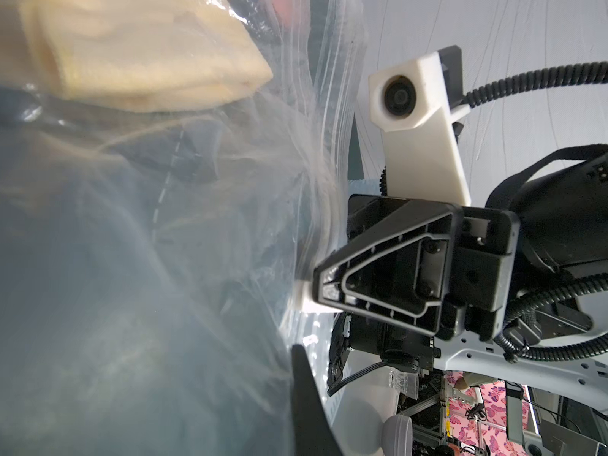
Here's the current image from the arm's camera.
The point at (423,81) is at a depth of 133 mm.
Of the point at (526,371) and the point at (510,252), the one farther from the camera is the point at (526,371).
Straight-line distance, the point at (389,126) to the point at (510,249): 88 mm.
